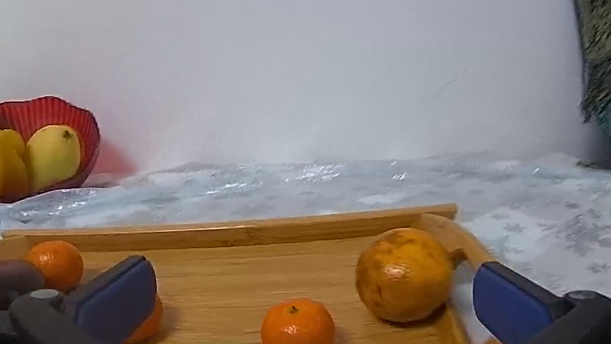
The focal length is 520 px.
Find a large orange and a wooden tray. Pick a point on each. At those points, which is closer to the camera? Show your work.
Large orange: at (296, 329), depth ≈ 23.0 cm
Wooden tray: at (220, 275), depth ≈ 33.0 cm
Depths: 23.0 < 33.0
Closer to the camera: large orange
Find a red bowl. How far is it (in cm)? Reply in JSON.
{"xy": [28, 116], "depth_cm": 66.4}
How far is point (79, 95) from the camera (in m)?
0.73
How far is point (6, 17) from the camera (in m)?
0.70
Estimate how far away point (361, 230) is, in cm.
37.0
